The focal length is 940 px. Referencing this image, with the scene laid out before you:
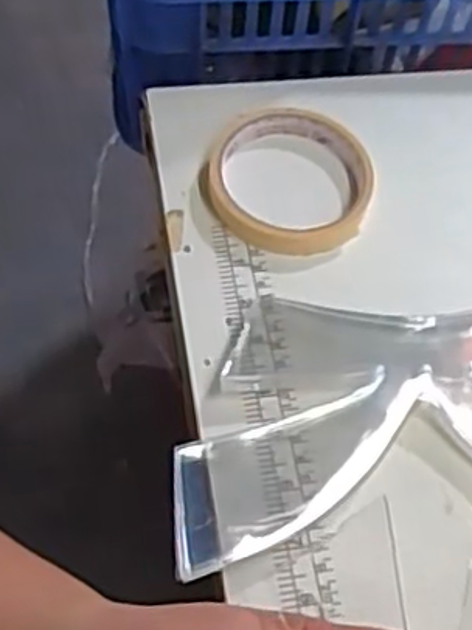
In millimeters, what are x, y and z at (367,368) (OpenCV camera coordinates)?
(64, 26, 453)

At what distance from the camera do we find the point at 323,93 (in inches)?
22.01

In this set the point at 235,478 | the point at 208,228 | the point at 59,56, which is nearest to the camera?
the point at 235,478

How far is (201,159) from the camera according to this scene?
1.715 feet

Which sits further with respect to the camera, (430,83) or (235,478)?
(430,83)

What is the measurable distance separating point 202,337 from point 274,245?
6.6 centimetres

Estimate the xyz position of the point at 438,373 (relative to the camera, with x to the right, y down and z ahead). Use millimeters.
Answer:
(98, 29, 455)

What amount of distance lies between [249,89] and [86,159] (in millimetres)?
906

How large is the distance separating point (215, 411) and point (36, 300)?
3.056 feet

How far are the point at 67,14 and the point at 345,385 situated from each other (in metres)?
1.268

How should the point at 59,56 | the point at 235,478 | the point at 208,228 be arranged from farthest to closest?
1. the point at 59,56
2. the point at 208,228
3. the point at 235,478

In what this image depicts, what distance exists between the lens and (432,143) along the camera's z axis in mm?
547

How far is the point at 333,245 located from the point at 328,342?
0.205 feet

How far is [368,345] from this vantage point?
460 mm

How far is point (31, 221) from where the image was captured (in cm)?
139.1

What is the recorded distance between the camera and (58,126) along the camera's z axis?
1.449 m

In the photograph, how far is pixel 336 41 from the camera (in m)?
0.601

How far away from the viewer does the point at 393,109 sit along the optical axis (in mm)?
558

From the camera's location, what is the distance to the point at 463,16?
0.602 meters

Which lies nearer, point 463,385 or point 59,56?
point 463,385

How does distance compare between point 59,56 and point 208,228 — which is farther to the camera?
point 59,56

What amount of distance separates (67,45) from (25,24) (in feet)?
0.286

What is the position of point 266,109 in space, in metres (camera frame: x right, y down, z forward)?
(0.017, -0.114, 0.530)
